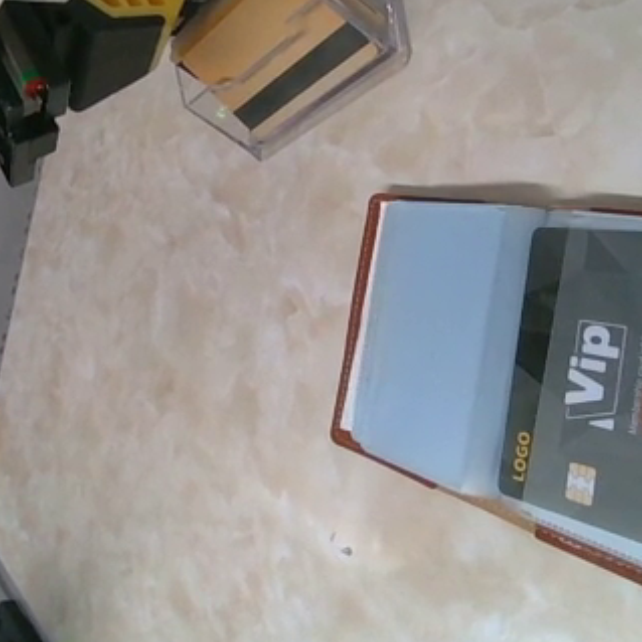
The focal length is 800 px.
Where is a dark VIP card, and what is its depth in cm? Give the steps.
Pixel: (610, 298)
Endpoints: (582, 520), (621, 231)
Span in pixels = √((621 − 582)² + (520 − 231)²) = 292 px
Real span ≈ 8.5 cm
Depth = focal length × real span / span in pixels = 800 × 8.5 / 292 = 23.3 cm
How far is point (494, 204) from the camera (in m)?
0.272
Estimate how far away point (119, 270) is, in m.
0.515
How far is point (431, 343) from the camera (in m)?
0.280
